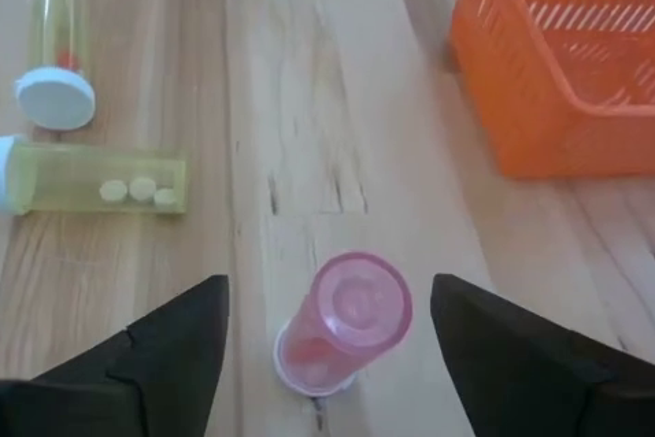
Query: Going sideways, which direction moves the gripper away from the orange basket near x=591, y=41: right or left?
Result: left
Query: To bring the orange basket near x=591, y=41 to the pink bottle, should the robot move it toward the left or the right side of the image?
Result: left
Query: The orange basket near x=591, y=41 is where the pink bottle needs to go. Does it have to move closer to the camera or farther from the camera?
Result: farther
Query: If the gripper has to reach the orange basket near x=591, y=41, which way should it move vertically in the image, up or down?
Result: up
